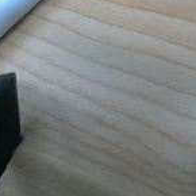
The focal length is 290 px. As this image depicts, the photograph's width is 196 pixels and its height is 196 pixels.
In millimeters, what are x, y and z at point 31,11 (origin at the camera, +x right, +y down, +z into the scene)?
(-29, -38, 126)

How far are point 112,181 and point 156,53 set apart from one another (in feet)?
0.170

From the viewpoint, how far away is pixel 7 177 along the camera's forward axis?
10.0 centimetres

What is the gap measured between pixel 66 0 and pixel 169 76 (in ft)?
0.185

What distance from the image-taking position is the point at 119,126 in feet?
0.344

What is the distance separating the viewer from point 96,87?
0.365ft

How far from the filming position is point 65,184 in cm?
9.8

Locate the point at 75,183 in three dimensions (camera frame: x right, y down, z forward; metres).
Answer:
(-0.007, 0.028, 0.098)

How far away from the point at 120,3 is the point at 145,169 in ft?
0.233

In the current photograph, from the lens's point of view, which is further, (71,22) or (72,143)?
(71,22)

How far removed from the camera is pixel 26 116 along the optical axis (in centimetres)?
10.8

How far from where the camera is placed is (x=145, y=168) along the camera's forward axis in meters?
0.099

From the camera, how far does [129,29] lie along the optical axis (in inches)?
4.76

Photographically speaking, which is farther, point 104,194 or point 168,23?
point 168,23

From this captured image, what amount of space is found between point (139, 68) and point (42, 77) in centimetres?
3.8

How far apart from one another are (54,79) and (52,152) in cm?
2.8

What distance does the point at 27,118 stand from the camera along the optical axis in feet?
0.352

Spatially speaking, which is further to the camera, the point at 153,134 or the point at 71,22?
the point at 71,22

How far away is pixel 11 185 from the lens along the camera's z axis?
3.88 inches

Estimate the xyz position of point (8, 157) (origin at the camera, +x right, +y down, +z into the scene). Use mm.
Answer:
(-27, 18, 90)

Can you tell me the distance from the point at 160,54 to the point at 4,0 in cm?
6.4
